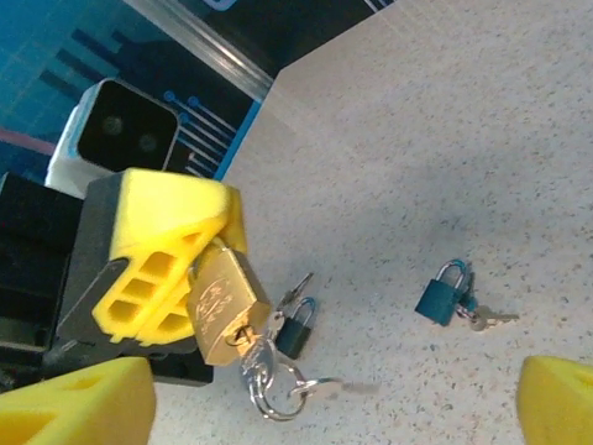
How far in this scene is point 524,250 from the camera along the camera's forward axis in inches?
10.93

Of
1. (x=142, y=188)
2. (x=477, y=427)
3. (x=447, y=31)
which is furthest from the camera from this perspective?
(x=447, y=31)

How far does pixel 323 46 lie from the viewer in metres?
0.763

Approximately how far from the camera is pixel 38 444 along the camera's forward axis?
0.215 ft

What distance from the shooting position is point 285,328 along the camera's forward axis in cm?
41.3

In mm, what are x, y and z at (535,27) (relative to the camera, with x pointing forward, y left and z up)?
(372, -193, 158)

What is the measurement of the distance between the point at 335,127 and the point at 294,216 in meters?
0.121

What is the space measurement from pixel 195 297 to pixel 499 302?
0.638ft

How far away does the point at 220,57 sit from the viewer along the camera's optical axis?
34.31 inches

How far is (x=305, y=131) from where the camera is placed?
2.072 ft

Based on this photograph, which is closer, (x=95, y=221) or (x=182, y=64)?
(x=95, y=221)

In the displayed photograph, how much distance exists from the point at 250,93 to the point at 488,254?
27.67 inches

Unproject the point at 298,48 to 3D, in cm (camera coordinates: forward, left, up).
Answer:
(80.2, -0.3, 29.2)

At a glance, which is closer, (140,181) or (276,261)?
(140,181)

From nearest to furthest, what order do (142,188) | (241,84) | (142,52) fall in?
(142,188), (142,52), (241,84)

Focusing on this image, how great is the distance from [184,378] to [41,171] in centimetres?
63.0

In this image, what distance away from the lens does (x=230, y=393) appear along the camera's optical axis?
0.449 meters

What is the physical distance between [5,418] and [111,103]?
0.571 ft

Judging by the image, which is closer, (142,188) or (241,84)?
(142,188)

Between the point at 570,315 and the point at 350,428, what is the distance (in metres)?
0.155

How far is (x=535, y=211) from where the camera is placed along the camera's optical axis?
0.934 ft

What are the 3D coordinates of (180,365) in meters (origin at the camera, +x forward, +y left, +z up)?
(0.208, 0.048, -0.060)

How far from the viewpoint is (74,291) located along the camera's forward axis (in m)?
0.162
